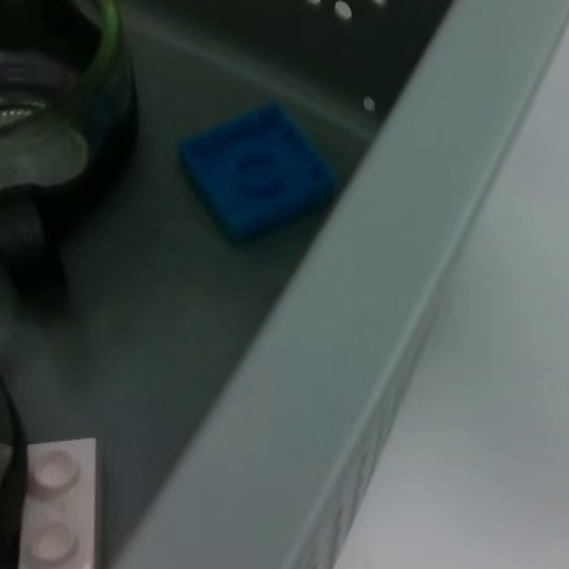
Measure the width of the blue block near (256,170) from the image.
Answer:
3 cm
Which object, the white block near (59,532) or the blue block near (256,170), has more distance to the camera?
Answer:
the blue block
